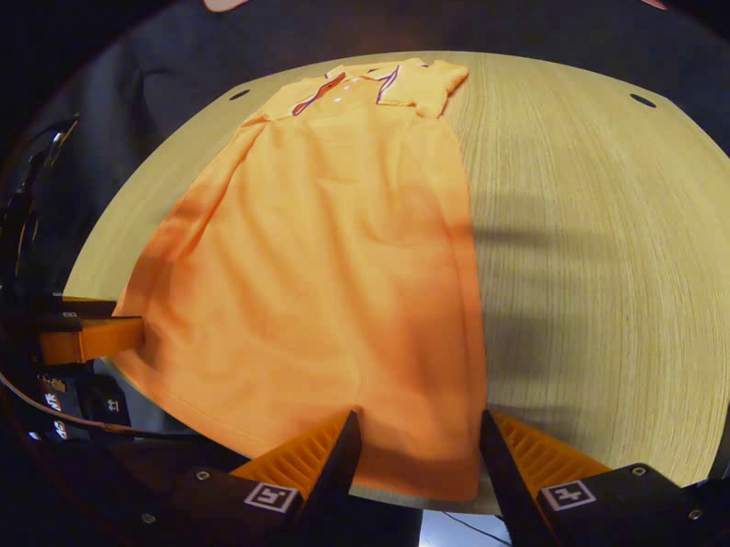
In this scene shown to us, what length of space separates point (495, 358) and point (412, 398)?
0.047 meters

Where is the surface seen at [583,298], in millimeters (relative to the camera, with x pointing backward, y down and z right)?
(-133, 14, 121)

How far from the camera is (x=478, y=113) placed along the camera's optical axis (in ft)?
0.834

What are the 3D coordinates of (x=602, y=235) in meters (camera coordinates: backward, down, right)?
(-0.149, -0.033, 0.154)

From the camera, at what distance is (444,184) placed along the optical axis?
0.193 metres

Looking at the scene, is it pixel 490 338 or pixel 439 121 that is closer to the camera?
pixel 490 338

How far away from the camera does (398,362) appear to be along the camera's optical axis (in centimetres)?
13.8

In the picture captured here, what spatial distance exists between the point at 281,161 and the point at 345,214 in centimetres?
10.8

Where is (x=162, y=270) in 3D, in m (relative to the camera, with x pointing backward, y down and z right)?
(-0.213, -0.007, -0.176)

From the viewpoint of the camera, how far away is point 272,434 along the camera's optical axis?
0.136 m

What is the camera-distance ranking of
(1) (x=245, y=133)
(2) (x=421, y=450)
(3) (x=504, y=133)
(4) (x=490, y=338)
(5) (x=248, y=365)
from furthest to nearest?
(1) (x=245, y=133) → (3) (x=504, y=133) → (5) (x=248, y=365) → (4) (x=490, y=338) → (2) (x=421, y=450)

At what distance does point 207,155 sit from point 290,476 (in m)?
0.420

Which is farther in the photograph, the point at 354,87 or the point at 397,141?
the point at 354,87

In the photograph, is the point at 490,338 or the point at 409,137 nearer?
the point at 490,338

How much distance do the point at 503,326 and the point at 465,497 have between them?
106 mm

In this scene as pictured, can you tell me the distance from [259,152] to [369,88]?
18.4 cm

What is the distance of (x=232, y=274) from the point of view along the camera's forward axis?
191 millimetres

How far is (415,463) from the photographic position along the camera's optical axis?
115 mm

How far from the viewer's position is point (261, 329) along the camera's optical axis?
0.168 meters

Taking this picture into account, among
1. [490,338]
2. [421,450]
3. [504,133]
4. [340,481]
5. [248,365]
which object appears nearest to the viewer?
[340,481]

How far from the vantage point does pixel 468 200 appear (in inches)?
7.23

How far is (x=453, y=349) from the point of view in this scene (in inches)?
5.31

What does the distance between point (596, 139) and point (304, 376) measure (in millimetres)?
350
